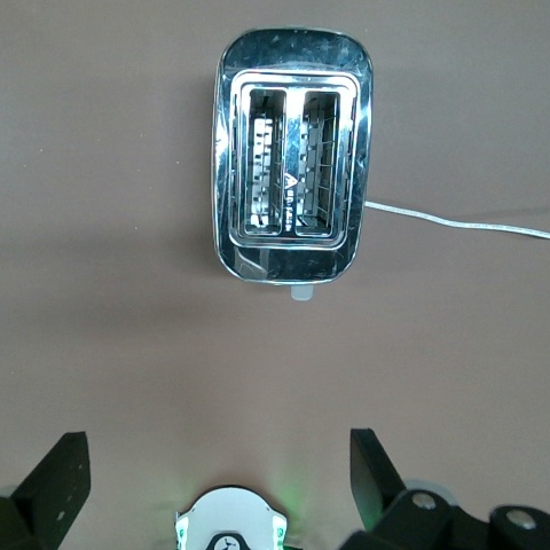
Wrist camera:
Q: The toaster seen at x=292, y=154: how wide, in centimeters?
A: 15.6 cm.
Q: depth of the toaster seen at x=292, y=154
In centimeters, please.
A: 43.8 cm.
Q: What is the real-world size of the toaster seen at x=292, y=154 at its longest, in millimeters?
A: 246 mm.
